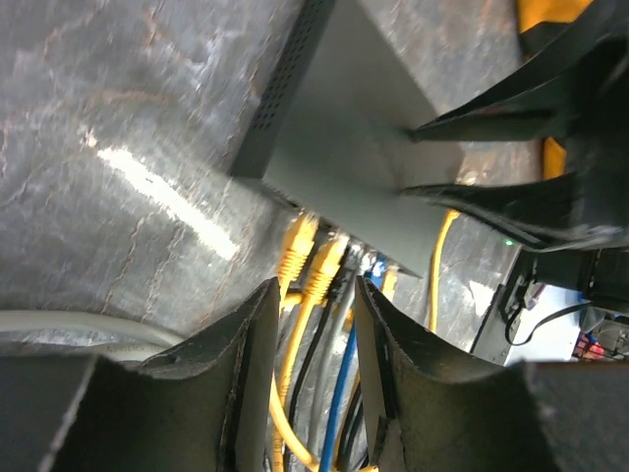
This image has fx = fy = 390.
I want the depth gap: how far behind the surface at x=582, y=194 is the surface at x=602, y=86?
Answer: 25 millimetres
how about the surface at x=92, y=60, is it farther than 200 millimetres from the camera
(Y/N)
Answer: N
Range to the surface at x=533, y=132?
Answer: 198 millimetres
